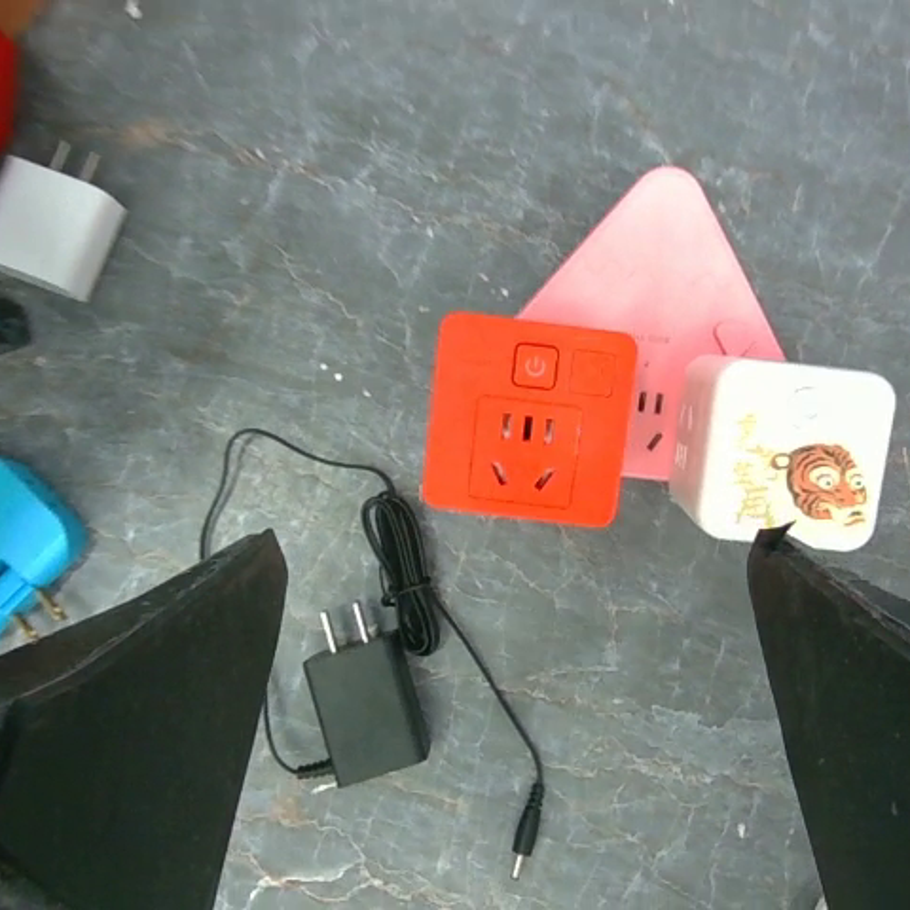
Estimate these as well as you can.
The pink triangular socket near x=649, y=283 or the red cube socket near x=531, y=378, farther from camera?
A. the pink triangular socket
B. the red cube socket
A. the pink triangular socket

Tell me how far into the scene the white charger near x=52, y=218 sits, measured from the camera.
A. 11.7 cm
B. 19.1 cm
C. 31.2 cm
D. 51.1 cm
C. 31.2 cm

In this picture, how far from the camera is the black plug near x=359, y=673?
A. 49.7 cm
B. 135.4 cm
C. 82.1 cm
D. 30.1 cm
D. 30.1 cm

For a two-finger grasp, how wide is the red cube socket near x=531, y=378?
A. 8.3 cm
B. 4.0 cm
C. 5.8 cm
D. 12.0 cm
C. 5.8 cm

